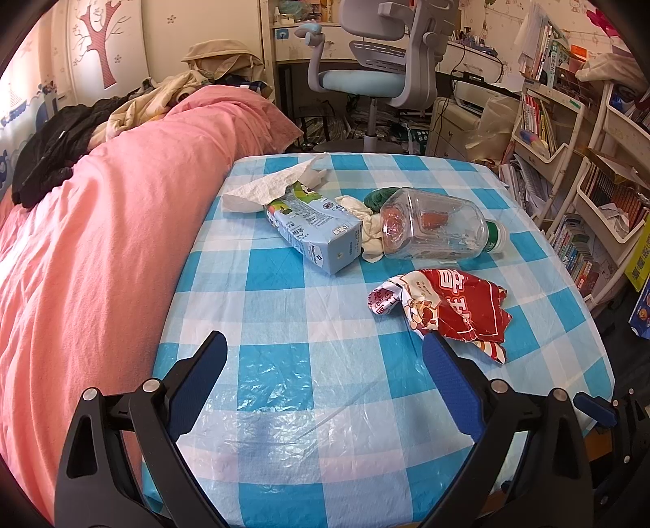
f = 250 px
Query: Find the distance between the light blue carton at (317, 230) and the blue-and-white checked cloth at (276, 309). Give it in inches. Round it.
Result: 3 inches
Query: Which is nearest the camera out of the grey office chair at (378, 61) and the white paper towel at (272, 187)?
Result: The white paper towel
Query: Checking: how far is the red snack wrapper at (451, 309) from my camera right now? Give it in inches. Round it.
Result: 7 inches
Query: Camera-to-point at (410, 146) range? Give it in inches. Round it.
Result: 54 inches
